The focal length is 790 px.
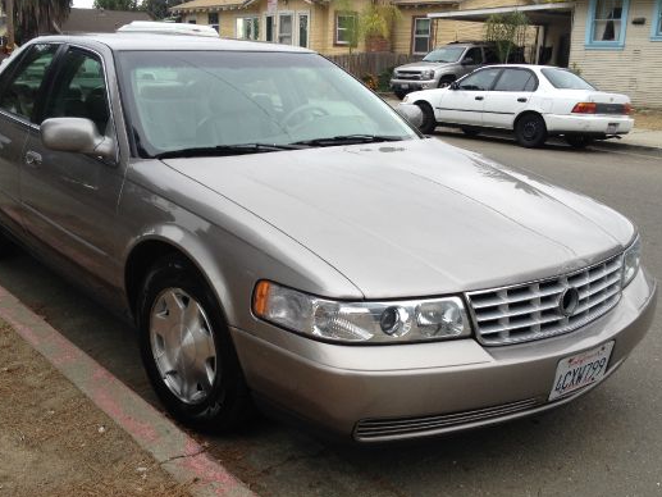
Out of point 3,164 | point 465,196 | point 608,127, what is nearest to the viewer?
point 465,196

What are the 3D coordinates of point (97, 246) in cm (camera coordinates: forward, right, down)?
(373, -109, -1)

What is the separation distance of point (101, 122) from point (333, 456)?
195 centimetres

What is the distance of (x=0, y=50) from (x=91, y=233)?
6083 centimetres

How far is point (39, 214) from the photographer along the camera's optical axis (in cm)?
436

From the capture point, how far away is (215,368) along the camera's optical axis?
304 centimetres

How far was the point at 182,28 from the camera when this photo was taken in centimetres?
595

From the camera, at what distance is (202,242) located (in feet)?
9.92

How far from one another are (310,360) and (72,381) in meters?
1.48

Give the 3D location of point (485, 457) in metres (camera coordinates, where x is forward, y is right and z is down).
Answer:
(3.18, 0.63, 0.84)

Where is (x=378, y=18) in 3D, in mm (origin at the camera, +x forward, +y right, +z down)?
(30910, 1834, -8879)

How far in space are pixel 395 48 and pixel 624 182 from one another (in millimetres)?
24813

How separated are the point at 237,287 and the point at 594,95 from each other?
39.1 feet

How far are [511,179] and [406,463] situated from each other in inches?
57.2

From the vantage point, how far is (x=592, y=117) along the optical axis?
1339 cm

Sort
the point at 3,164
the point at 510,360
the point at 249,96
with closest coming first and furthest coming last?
1. the point at 510,360
2. the point at 249,96
3. the point at 3,164

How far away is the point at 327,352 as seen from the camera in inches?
102

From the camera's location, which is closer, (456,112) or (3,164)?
(3,164)

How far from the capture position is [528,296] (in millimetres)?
2781

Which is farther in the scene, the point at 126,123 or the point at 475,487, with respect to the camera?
the point at 126,123

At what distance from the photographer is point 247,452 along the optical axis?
322cm

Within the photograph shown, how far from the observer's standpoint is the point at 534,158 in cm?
1256

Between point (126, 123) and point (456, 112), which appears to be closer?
point (126, 123)
